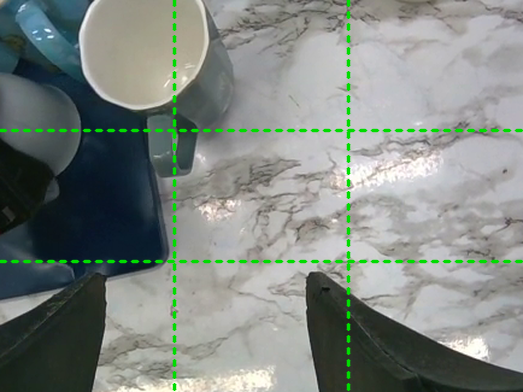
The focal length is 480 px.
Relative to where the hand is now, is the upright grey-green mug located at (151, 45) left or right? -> Left.
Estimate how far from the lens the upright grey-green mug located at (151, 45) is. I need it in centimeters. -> 30.6 cm.
